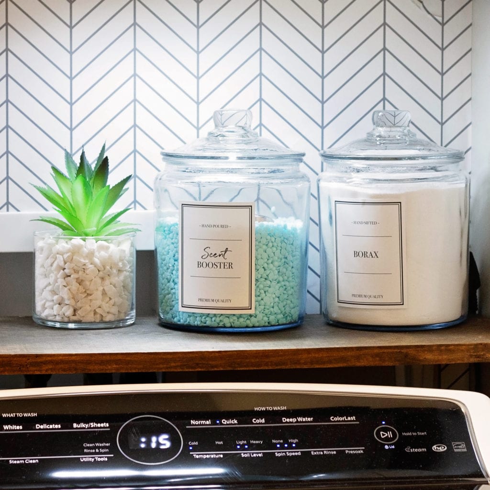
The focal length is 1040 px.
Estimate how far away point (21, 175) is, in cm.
133.6
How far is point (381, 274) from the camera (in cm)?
118.9
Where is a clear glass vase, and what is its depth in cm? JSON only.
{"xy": [84, 280], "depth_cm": 120.6}
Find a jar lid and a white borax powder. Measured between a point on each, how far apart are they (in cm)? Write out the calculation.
Jar lid: pixel (391, 142), depth ≈ 124.2 cm
White borax powder: pixel (395, 253), depth ≈ 118.6 cm
Difference across the image ≈ 13.2 cm
Depth difference = 124.2 - 118.6 = 5.6 cm
Total distance = √(difference across the image² + depth difference²) = √(13.2² + 5.6²) = 14.3 cm
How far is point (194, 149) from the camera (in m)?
1.238
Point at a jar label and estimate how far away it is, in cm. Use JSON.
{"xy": [217, 258], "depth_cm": 117.4}
